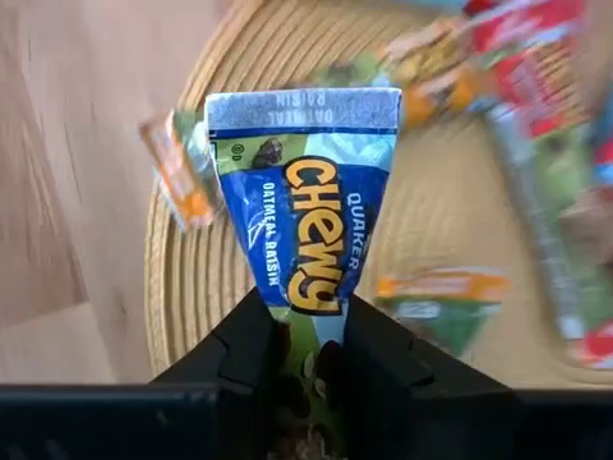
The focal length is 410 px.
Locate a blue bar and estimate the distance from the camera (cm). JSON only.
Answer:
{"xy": [303, 210], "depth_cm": 8.6}

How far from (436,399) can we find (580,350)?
14.6 cm

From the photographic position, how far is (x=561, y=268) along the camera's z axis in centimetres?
16.4

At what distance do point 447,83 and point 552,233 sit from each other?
0.07 m

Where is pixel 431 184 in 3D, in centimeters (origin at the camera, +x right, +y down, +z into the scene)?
(4.9, -1.8, 16.9)

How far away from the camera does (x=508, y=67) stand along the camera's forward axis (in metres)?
0.16

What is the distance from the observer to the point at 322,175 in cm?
8.6

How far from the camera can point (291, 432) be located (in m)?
0.08

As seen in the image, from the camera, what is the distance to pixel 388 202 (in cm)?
16.8

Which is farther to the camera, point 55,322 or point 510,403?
point 55,322

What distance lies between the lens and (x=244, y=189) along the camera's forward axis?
0.09 m

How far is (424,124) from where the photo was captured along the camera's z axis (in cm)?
16.4

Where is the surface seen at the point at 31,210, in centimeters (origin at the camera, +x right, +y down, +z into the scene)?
(-10.7, -0.8, 15.1)

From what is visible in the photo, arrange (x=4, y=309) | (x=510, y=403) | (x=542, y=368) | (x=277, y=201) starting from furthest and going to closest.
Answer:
(x=542, y=368), (x=4, y=309), (x=277, y=201), (x=510, y=403)

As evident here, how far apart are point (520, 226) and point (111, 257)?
159mm

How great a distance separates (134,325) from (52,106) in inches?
3.59

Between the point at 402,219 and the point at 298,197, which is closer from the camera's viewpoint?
the point at 298,197

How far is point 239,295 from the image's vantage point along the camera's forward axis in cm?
15.5
